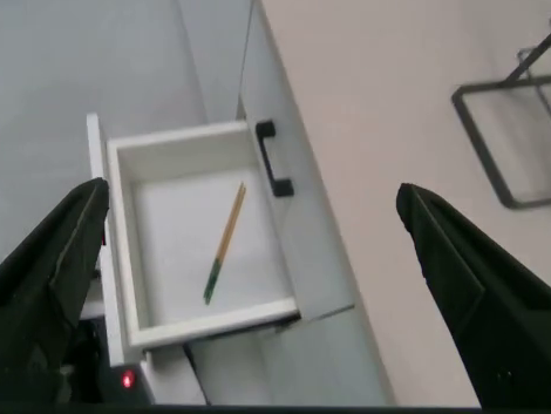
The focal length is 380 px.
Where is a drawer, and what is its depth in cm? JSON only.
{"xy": [175, 172], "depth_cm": 72.5}
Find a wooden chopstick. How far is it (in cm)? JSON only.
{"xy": [243, 189], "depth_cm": 74.5}
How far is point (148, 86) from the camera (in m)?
1.257
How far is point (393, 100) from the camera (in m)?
0.351
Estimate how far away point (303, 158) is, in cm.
34.7
